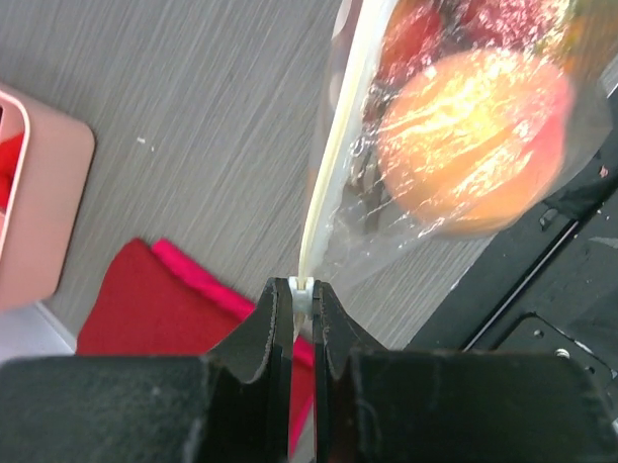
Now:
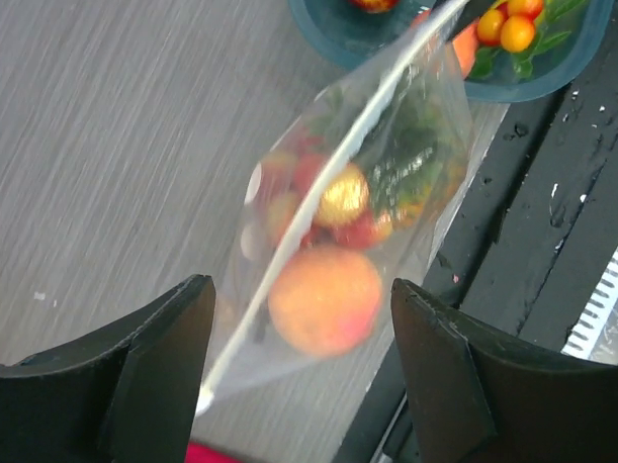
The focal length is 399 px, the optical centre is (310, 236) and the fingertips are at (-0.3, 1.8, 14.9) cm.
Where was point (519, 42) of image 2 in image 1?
out of view
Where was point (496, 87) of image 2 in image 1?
out of view
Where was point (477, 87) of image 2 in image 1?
out of view
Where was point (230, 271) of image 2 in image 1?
[319, 129]
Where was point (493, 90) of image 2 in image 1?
out of view
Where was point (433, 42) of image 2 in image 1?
out of view
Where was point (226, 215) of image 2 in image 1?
[322, 65]
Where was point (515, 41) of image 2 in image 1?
out of view
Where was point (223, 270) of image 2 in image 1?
[311, 128]
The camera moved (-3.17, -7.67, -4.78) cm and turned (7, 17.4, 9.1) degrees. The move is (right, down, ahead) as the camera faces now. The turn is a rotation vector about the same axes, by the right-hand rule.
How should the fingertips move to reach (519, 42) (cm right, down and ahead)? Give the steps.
Same point in image 1: out of view, so can't triangulate
Depth by eye ≈ 27.8 cm
Right of the camera ≈ 14.8 cm
Down from the camera ≈ -13.7 cm
From the fingertips = (right, down, depth) - fingertips = (14.8, -13.7, 27.8) - (-0.3, 1.8, 14.9) = (15.1, -15.5, 12.9) cm
Would closing now pinch that exact spot? no
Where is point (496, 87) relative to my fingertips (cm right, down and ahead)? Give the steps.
Same point in image 1: out of view, so can't triangulate
Depth by eye ≈ 30.5 cm
Right of the camera ≈ 14.4 cm
Down from the camera ≈ -11.6 cm
From the fingertips = (right, down, depth) - fingertips = (14.4, -11.6, 30.5) - (-0.3, 1.8, 14.9) = (14.7, -13.4, 15.6) cm
Would closing now pinch that exact spot? no
